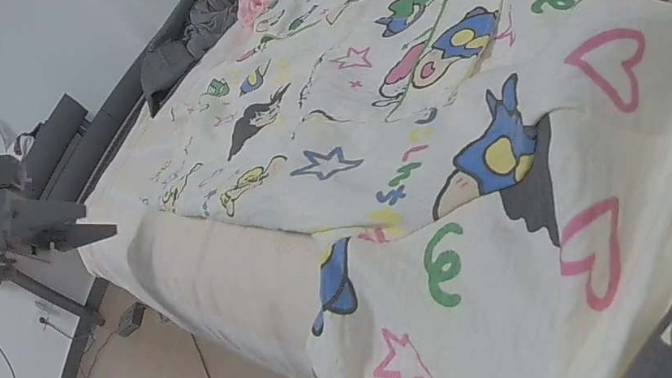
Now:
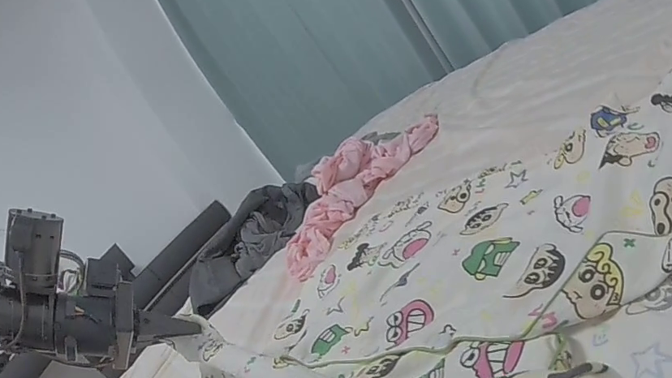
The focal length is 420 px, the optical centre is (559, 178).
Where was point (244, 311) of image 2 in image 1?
[199, 79]
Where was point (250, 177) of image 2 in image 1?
out of view
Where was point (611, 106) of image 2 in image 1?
out of view
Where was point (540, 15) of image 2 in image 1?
out of view
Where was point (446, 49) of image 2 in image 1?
out of view
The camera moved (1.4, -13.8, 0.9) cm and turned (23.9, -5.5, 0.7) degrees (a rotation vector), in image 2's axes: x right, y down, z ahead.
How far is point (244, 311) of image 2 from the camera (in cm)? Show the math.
Match in image 1: (199, 79)
Lens distortion: too large to triangulate
Depth: about 59.2 cm
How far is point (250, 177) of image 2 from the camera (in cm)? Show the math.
Match in image 1: out of view, so can't triangulate
Depth: about 235.4 cm
